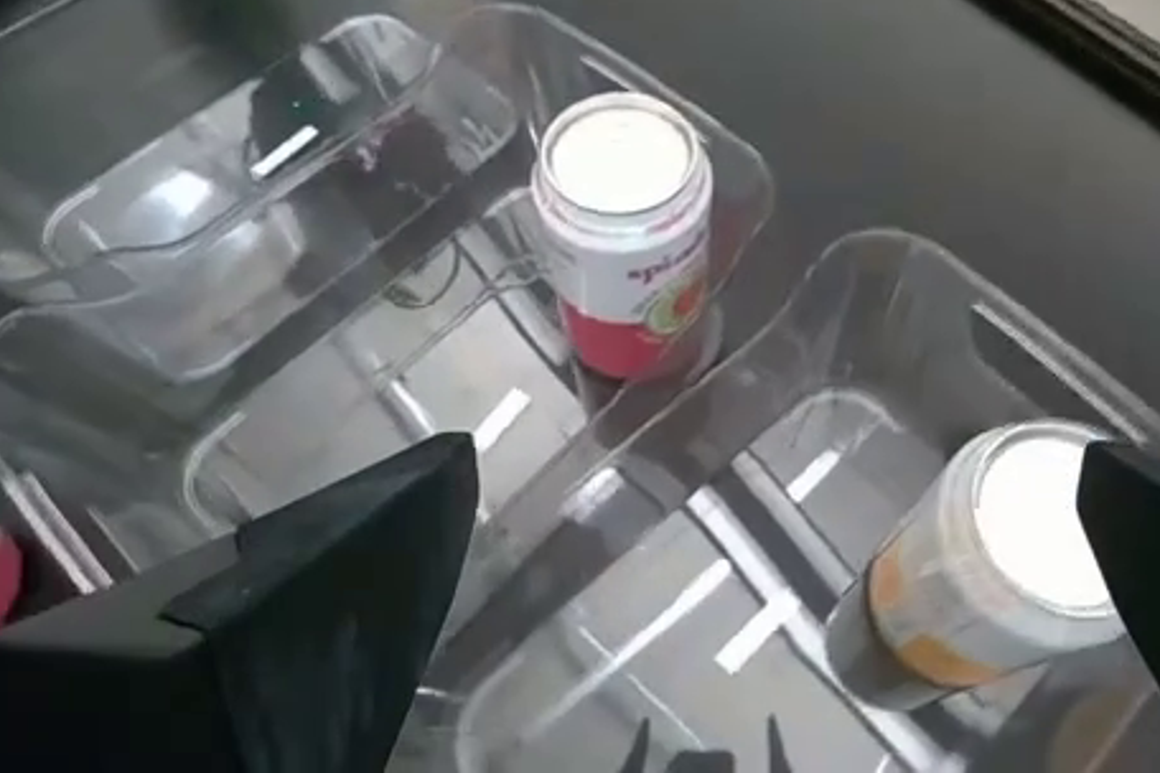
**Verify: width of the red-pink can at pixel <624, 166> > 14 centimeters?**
No.

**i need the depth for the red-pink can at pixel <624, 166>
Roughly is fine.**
0.29 meters from the camera.

